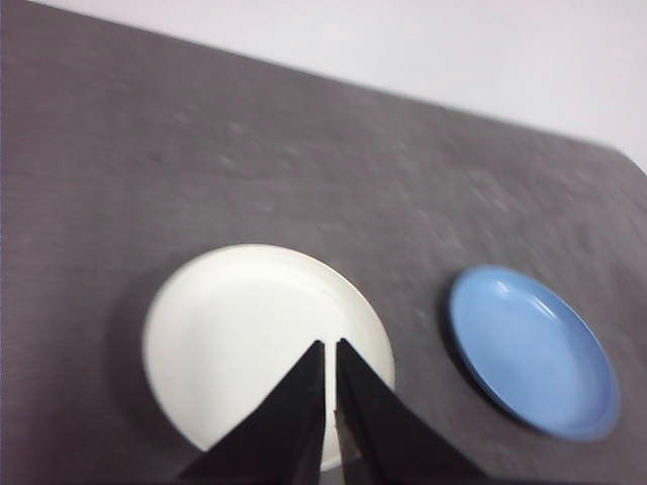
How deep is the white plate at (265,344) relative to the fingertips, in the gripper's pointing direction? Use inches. Around 9.1 in.
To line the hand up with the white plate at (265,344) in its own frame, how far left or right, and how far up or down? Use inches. Left 2.2 in, down 5.7 in.
